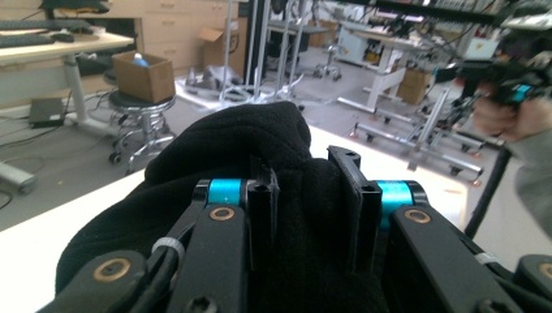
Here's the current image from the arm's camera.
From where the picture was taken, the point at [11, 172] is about 1.32 metres away.
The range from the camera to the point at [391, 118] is 2.78 metres.
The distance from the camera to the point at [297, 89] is 3.32 metres.
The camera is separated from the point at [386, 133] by 2.45 metres.
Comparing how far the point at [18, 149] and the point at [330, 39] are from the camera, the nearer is the point at [18, 149].
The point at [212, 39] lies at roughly 2.99 metres from the camera.
